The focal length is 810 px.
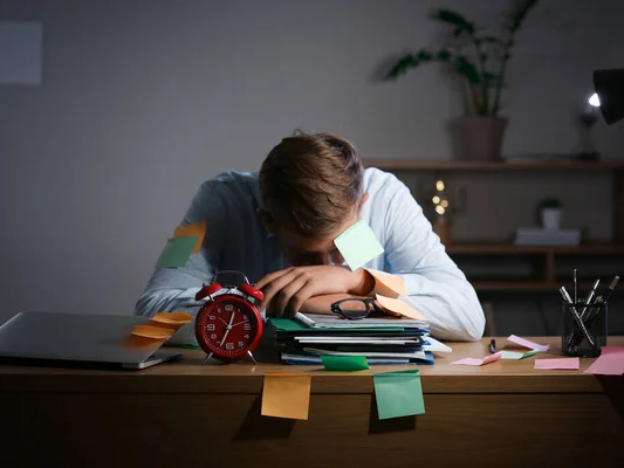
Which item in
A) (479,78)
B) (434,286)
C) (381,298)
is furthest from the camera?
(479,78)

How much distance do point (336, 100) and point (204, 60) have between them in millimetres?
685

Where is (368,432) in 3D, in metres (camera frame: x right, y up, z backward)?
(0.08, -0.29, -1.21)

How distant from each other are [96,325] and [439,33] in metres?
2.97

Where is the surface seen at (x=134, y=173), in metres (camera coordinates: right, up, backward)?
(-0.88, 0.30, -4.05)

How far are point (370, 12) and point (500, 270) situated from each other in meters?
1.43

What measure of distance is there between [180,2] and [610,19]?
2.11 metres

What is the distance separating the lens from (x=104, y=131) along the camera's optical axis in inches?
159

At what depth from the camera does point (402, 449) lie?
1.21 m

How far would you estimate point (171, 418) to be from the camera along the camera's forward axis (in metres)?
1.21

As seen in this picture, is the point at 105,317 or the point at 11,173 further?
the point at 11,173

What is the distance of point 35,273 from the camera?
4050 millimetres

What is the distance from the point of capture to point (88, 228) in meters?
4.05

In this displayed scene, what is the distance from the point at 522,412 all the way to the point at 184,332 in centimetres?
60

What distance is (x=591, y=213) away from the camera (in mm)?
4032

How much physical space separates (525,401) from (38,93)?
11.2 feet

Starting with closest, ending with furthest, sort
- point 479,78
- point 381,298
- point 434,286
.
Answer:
point 381,298
point 434,286
point 479,78

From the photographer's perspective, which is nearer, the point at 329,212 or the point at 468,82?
the point at 329,212

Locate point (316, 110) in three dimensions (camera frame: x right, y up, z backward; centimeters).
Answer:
(2, 61, -402)

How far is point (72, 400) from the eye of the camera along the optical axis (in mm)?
1210

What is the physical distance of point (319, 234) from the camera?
1624mm

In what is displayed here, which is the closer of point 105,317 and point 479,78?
point 105,317

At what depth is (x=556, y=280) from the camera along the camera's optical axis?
13.0ft
